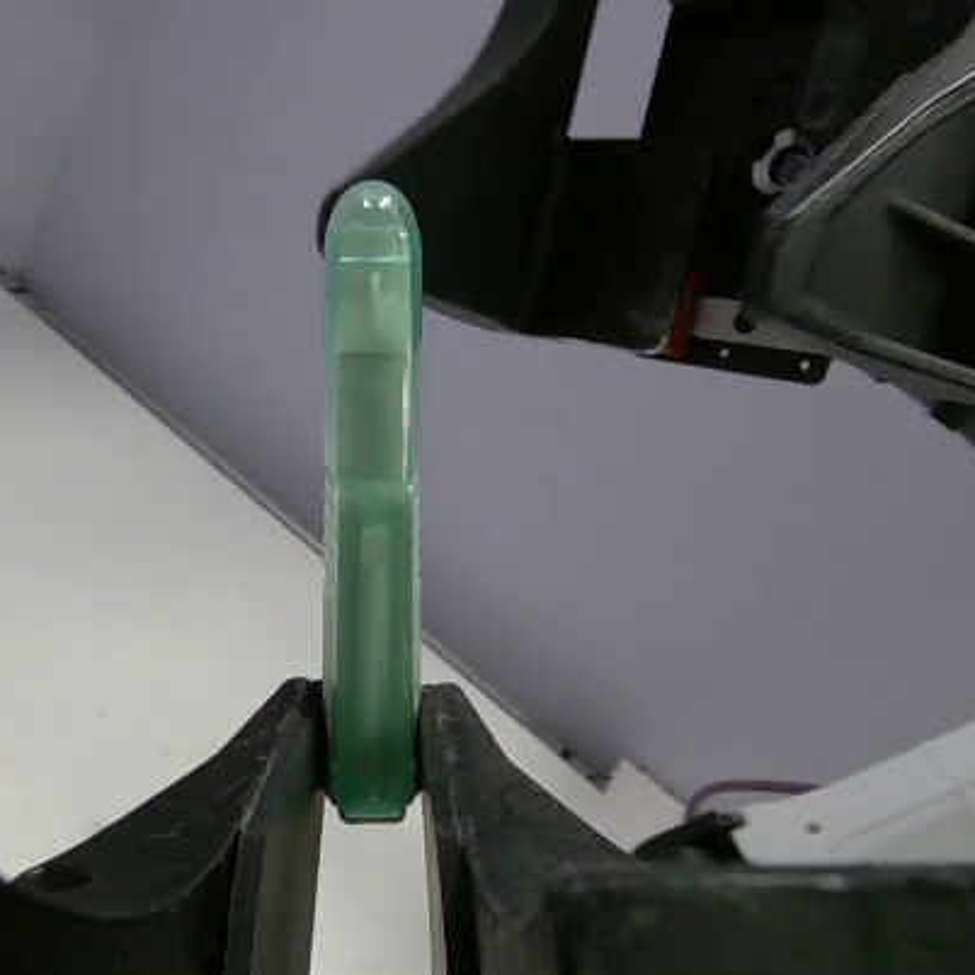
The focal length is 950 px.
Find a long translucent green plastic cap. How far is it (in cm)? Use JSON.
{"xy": [372, 231], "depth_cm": 11.8}
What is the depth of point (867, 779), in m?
0.462
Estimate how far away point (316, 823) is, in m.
0.089
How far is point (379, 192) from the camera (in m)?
0.121
